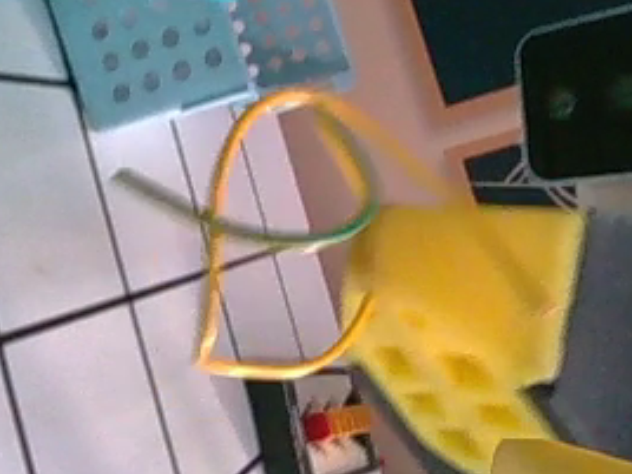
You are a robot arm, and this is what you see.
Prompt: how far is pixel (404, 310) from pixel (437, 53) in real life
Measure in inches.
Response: Somewhere around 22.9 inches.

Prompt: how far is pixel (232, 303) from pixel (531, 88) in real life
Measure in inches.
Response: Somewhere around 11.6 inches.

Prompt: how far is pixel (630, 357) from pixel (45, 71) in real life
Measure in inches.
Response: Somewhere around 11.3 inches.

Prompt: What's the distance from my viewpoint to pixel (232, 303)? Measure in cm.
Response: I'd estimate 52.2 centimeters.

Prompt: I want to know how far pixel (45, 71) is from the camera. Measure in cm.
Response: Around 39.2 centimeters.

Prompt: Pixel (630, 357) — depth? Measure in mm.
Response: About 185 millimeters from the camera.

